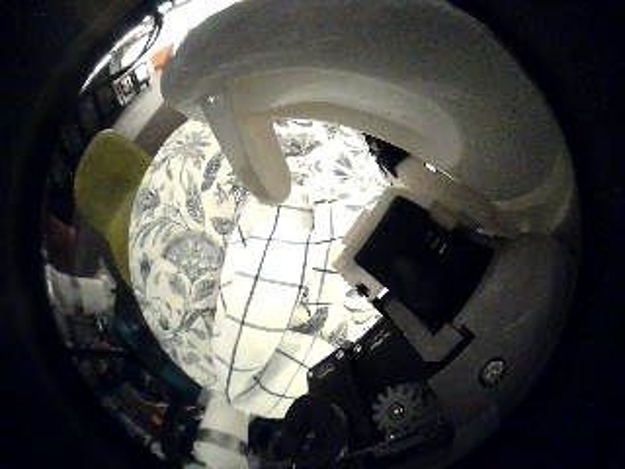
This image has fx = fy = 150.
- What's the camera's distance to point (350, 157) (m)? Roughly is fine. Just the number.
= 0.33
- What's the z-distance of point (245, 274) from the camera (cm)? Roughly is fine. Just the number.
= 18
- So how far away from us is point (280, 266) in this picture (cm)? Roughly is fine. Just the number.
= 18
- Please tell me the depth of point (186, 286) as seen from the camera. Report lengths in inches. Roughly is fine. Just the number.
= 7
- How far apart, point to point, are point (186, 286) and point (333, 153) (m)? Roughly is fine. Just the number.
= 0.40
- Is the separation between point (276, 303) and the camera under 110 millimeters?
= No
